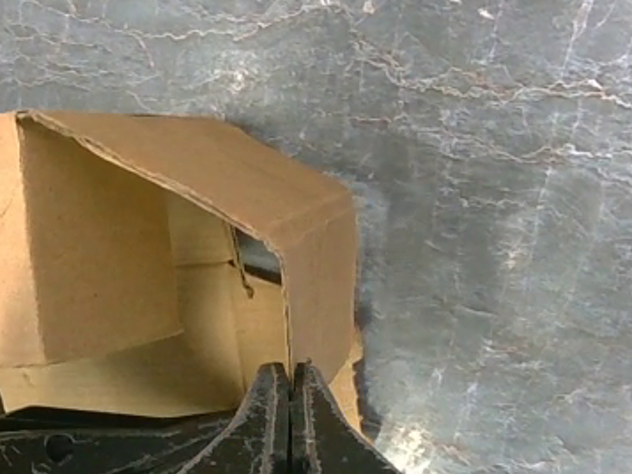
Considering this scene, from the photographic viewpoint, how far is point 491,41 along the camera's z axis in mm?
215

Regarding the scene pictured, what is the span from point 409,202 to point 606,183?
0.195 feet

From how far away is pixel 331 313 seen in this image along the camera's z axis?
0.186 metres

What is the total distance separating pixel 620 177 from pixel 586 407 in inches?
2.92

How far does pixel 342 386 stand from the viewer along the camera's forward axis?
23.8 centimetres

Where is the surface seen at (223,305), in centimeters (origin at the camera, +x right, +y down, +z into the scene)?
(-3.2, 2.4, 23.7)

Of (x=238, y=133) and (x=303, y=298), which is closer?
(x=303, y=298)

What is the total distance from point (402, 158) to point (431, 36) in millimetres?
38

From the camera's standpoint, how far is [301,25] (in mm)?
225

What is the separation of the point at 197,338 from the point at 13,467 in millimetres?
91

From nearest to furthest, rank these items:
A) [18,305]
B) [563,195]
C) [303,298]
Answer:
[18,305] → [303,298] → [563,195]

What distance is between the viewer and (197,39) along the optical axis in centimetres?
23.3

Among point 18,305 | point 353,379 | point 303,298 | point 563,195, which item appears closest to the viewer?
point 18,305

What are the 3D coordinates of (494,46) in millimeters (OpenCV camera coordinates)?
(54, -57, 215)

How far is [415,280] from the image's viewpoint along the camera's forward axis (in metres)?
0.229

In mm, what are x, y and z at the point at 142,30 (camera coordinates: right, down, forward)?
(-58, -69, 236)

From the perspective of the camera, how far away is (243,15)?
0.751 feet

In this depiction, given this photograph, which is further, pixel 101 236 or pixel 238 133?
pixel 238 133

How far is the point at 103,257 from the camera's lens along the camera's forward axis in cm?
15.7

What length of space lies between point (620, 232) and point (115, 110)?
17.0cm

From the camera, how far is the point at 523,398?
22.7cm

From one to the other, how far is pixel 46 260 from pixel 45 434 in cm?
5.8

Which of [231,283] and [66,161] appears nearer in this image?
[66,161]
